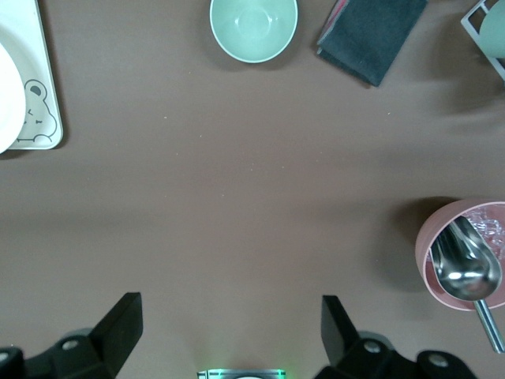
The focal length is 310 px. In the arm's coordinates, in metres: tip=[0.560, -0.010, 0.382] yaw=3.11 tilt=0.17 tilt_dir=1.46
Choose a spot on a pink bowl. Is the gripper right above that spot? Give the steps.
Pink bowl: pixel (440, 219)
Going straight down, the gripper lands at: (248, 163)
Offset right in the picture ~ 0.310 m
Offset up in the picture ~ -0.079 m
Picture right, in the arm's axes = (cos(yaw), sin(yaw)) = (cos(3.11), sin(3.11)) = (-1.000, 0.032)
Picture up, in the arm's axes = (-sin(yaw), cos(yaw)) = (-0.032, -1.000)
Move = offset right * picture right + offset up * picture up = 0.310 * (-1.000, 0.032) + (-0.079) * (-0.032, -1.000) = (-0.307, 0.089) m
Goal = tip + move = (0.560, -0.010) + (-0.307, 0.089) = (0.253, 0.079) m
Distance to move = sqrt((-0.307)**2 + 0.089**2) = 0.320 m
Lined up (within 0.02 m)? 0.320 >= 0.02, so no
